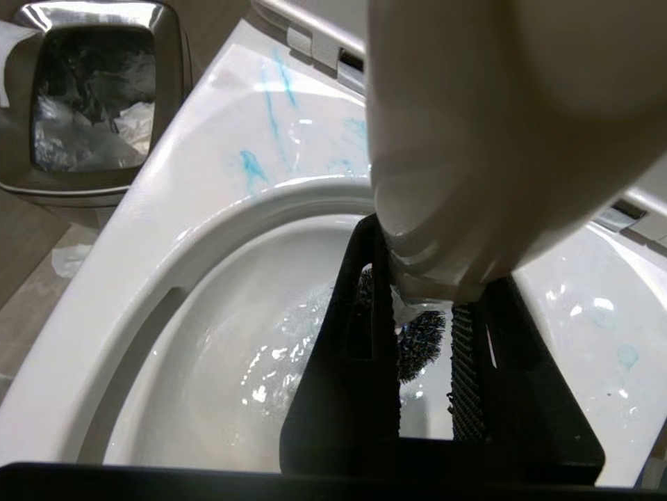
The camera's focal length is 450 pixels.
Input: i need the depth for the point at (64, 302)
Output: Around 29.6 centimeters.
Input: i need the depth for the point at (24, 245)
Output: Around 69.6 centimeters.
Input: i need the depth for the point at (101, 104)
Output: Around 56.4 centimeters.
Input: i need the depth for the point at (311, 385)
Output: Around 7.8 centimeters.
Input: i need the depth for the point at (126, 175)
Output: Around 45.8 centimeters.
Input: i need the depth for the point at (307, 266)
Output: Around 40.5 centimeters.
